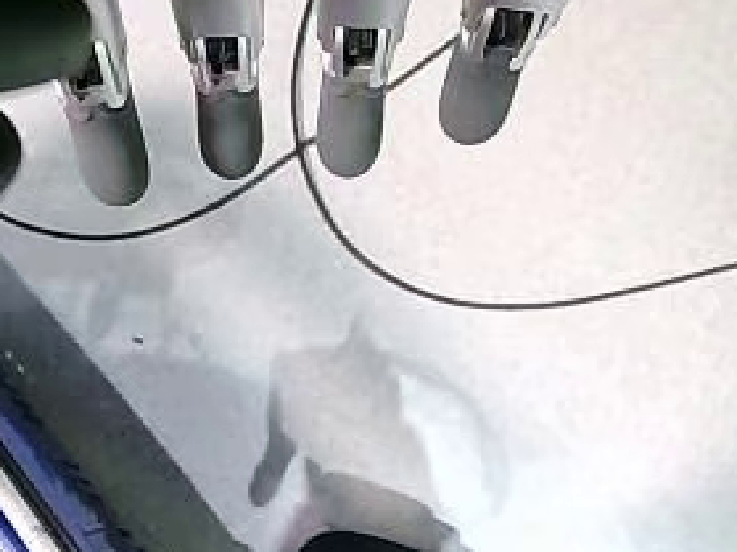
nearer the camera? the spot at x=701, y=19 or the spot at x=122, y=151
spot at x=122, y=151

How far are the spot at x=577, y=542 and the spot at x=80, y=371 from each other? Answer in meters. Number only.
0.391

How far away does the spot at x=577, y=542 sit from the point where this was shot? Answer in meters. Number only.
0.609

